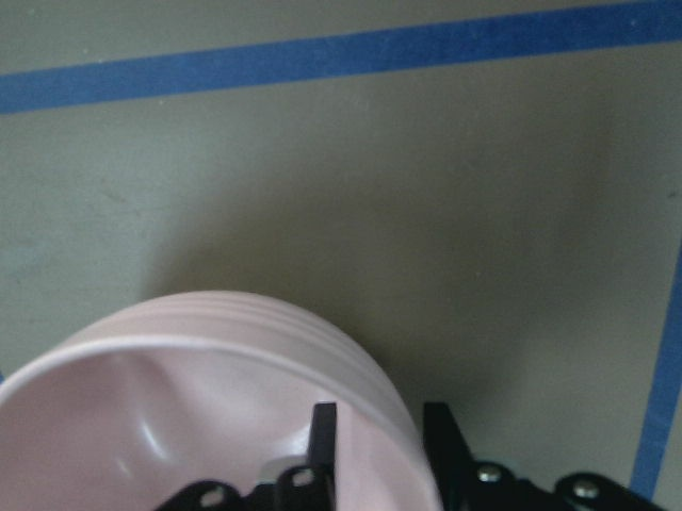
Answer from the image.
Q: Camera distance of the spot at 564,19?
A: It's 4.6 inches away.
Q: Is the spot at 198,325 farther from the camera than the spot at 539,246, or is it the other way around?
A: Looks like the spot at 539,246.
Q: Could you tell me how far apart the spot at 539,246 and the spot at 198,325 really are?
A: approx 3.8 inches
Q: Need depth of the spot at 0,272 from the camera.
A: The spot at 0,272 sits about 6.2 inches away.
Q: How far is the spot at 0,272 located from the spot at 130,114?
A: roughly 2.8 inches
Q: Distance between the spot at 653,125 and the spot at 278,483 please
A: Estimated: 5.0 inches.
Q: From where this photo was taken, how far away is the spot at 130,114?
A: Approximately 5.3 inches.
